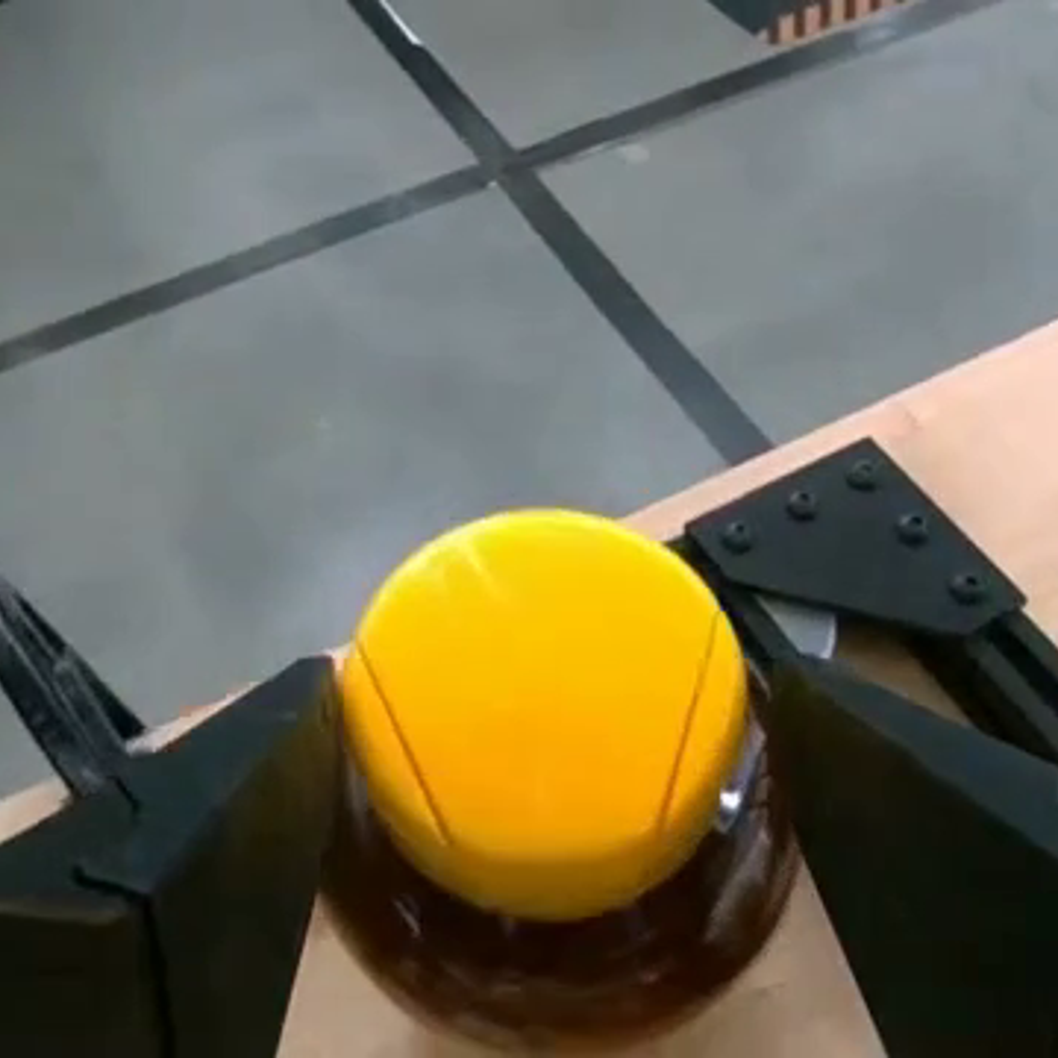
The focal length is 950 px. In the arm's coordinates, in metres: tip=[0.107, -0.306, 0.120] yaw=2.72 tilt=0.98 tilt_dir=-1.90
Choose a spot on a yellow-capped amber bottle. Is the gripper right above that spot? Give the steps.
Yellow-capped amber bottle: at (545, 771)
Where the gripper would land: (572, 693)
Gap right in the picture ≈ -0.003 m
Gap up in the picture ≈ -0.011 m
Picture right, in the arm's axes = (cos(yaw), sin(yaw)) = (cos(2.72), sin(2.72)) = (-0.912, 0.409)
Picture up, in the arm's axes = (-sin(yaw), cos(yaw)) = (-0.409, -0.912)
Move = gap right × picture right + gap up × picture up = -0.003 × (-0.912, 0.409) + (-0.011) × (-0.409, -0.912) = (0.007, 0.009) m
Goal = tip + move = (0.107, -0.306) + (0.007, 0.009) = (0.114, -0.297) m
Length of the move = √(0.007² + 0.009²) = 0.011 m
Lined up (within 0.02 m)? 0.011 < 0.02, so yes
